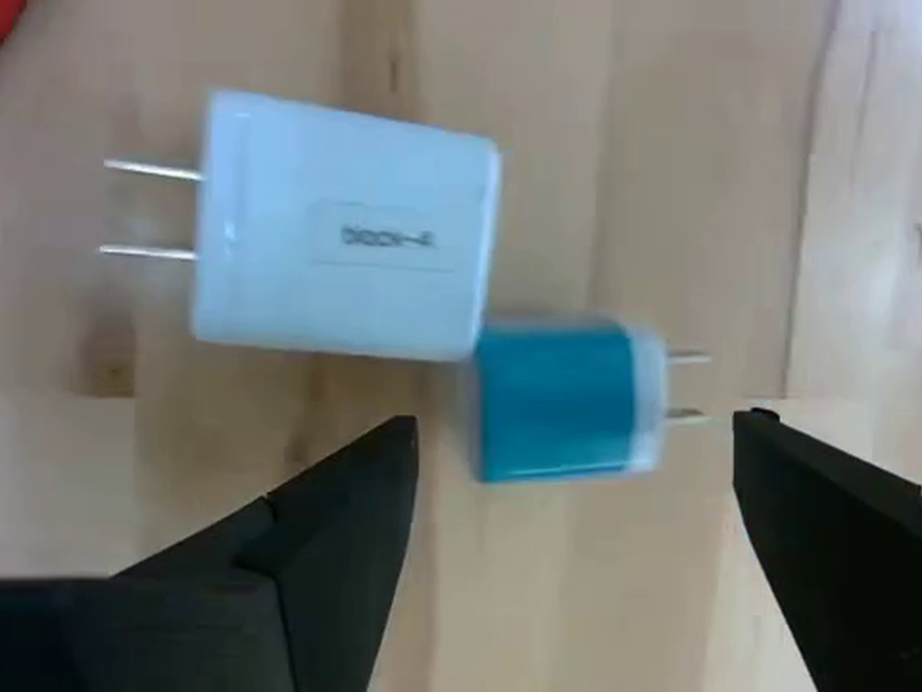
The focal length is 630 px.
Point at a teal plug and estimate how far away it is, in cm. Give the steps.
Location: (569, 400)
Opposite edges: (589, 324), (592, 476)
Apparent size = √((592 − 589)² + (476 − 324)²) = 152 px
True size ≈ 2.8 cm
Depth = focal length × true size ÷ apparent size = 630 × 2.8 ÷ 152 = 11.6 cm
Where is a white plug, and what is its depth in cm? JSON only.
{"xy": [344, 227], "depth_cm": 9.8}
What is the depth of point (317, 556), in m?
0.066
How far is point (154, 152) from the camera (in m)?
0.113
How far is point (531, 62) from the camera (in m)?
0.131
